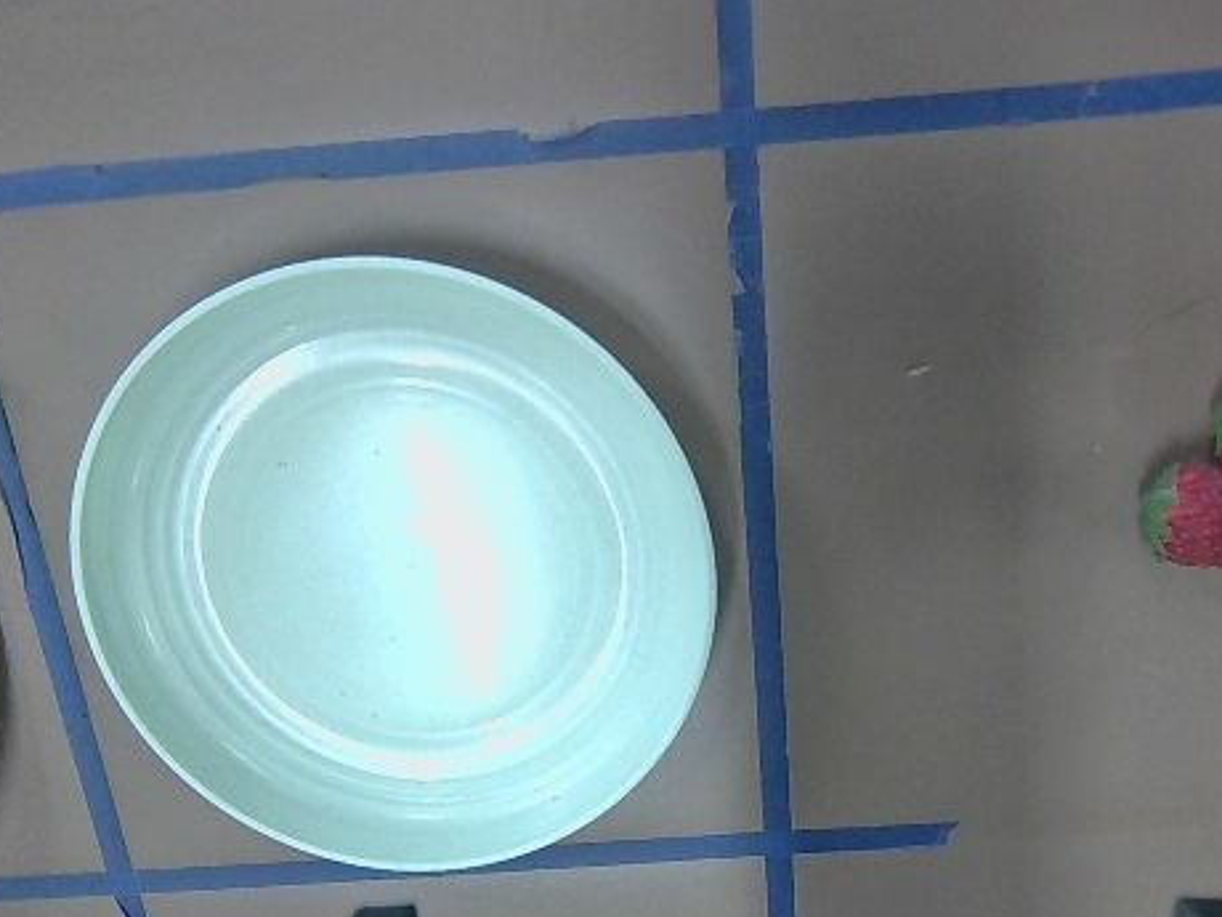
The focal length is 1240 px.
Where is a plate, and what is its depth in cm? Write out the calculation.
Pixel: (391, 540)
Edge pixels: (73, 564), (710, 564)
Size in the image = 710 − 73 = 637 px
Physical size ≈ 19.5 cm
Distance from the camera = focal length × physical size ÷ size in the image = 1240 × 19.5 ÷ 637 = 38.0 cm
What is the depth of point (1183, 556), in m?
0.384
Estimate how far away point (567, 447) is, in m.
0.381
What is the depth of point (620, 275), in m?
0.370
